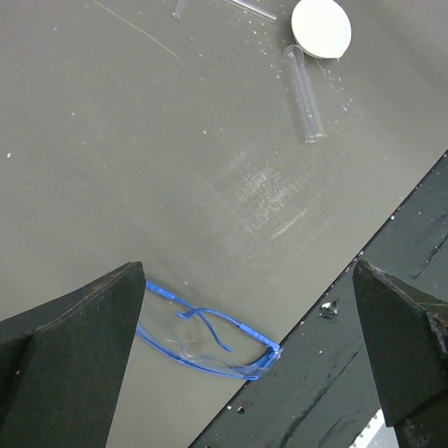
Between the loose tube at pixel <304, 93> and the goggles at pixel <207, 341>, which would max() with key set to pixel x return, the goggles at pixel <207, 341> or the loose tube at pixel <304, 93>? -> the loose tube
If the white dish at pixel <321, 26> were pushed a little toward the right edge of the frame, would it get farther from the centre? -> yes
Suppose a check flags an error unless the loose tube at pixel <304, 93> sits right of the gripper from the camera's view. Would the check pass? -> yes
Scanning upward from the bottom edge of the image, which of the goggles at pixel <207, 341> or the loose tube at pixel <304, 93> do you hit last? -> the loose tube
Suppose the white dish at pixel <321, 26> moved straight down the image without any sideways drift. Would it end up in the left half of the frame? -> no
